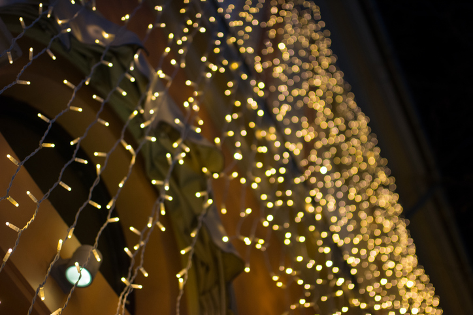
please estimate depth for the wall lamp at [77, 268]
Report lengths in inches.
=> 64.4 in.
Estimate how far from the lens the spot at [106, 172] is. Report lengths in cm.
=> 214.2 cm.
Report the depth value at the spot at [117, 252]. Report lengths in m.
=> 2.120 m.
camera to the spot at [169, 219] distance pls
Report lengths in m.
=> 2.251 m.
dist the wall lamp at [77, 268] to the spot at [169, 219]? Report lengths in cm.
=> 64.9 cm.
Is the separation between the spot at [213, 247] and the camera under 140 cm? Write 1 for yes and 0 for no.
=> 0
